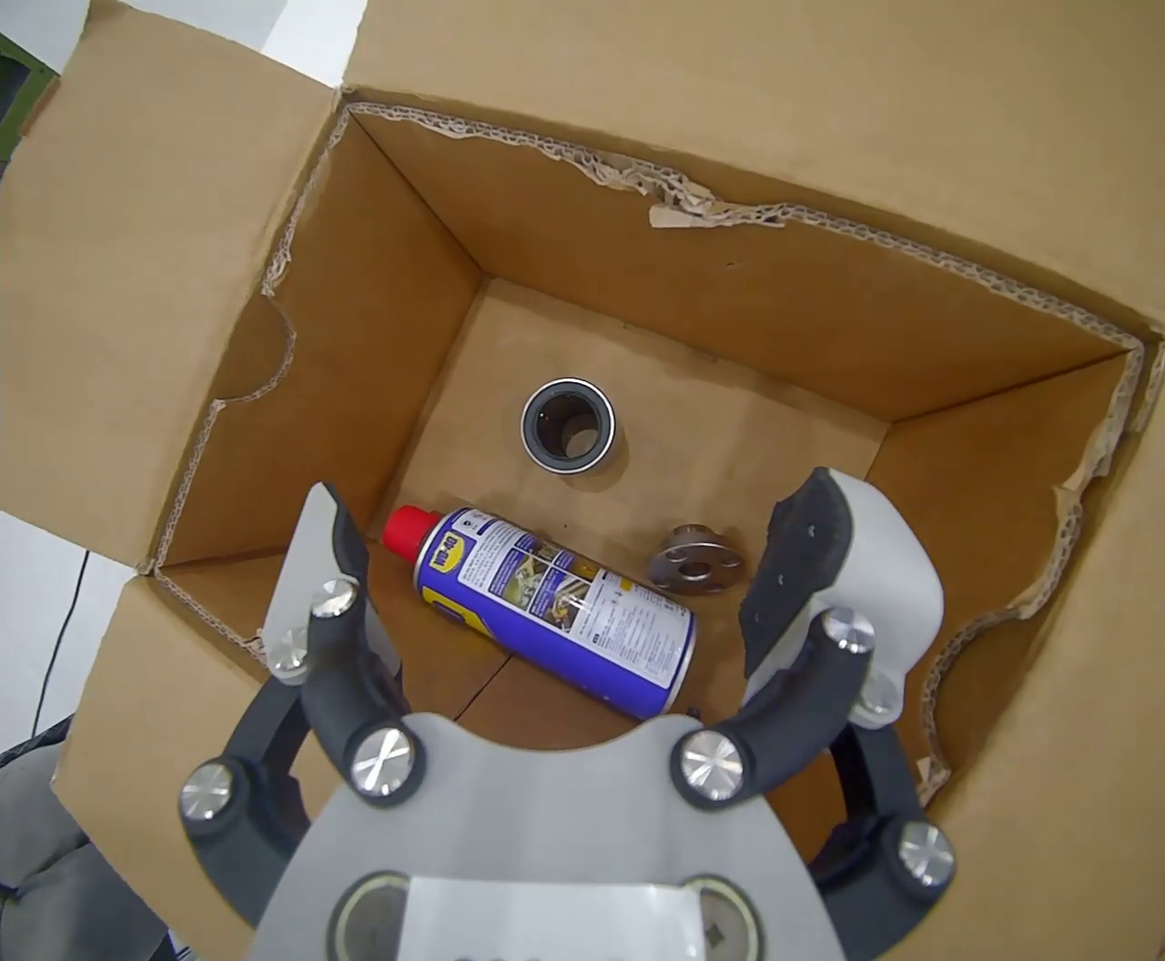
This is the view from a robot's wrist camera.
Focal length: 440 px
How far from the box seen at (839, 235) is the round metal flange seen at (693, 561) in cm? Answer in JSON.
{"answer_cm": 17.6}

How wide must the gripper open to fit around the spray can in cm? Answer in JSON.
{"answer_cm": 6.2}

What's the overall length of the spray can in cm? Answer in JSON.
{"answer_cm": 19.6}

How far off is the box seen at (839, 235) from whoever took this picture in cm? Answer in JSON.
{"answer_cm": 12.5}

